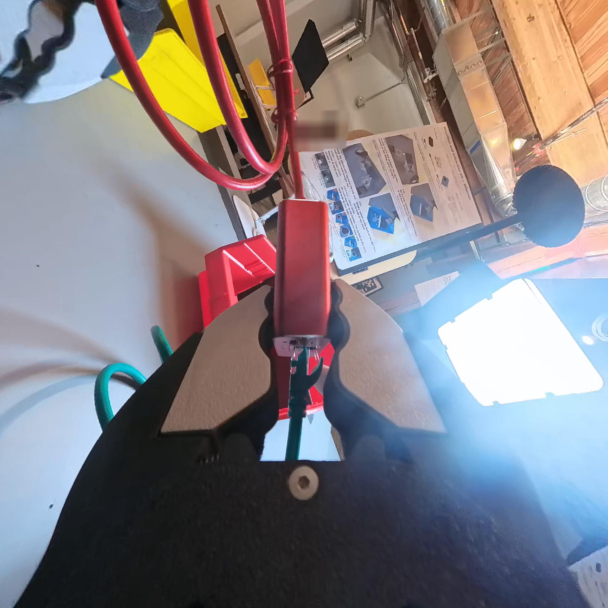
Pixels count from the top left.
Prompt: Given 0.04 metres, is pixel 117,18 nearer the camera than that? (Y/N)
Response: N

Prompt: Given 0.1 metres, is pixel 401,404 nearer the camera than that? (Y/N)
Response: Y

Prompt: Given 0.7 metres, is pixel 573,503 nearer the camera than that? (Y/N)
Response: N

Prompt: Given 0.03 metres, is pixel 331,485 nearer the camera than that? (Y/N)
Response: N

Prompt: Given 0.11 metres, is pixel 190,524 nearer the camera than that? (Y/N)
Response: Y

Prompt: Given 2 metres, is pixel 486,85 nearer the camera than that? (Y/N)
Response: N

